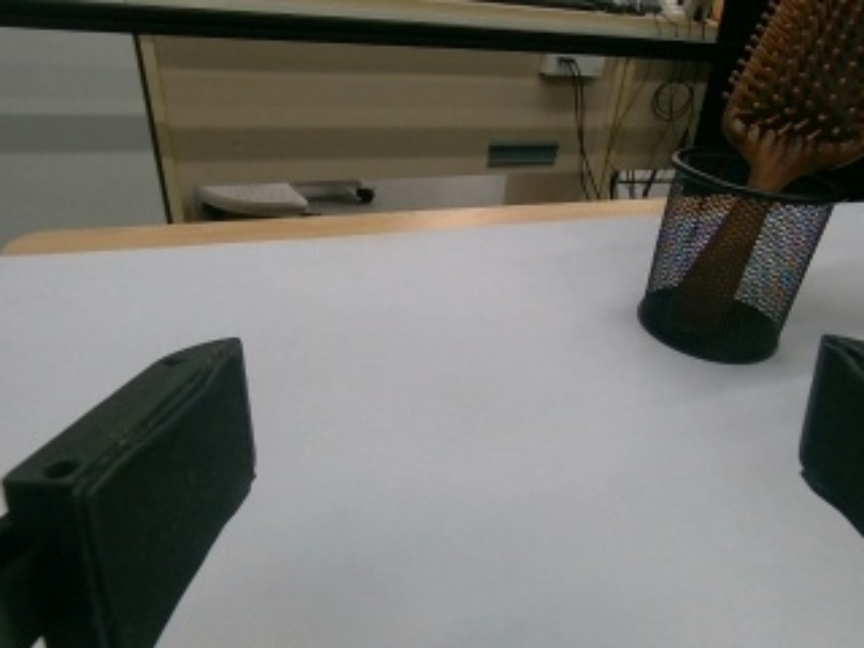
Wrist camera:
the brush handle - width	1 in
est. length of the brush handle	3 in
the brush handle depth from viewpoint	12 in
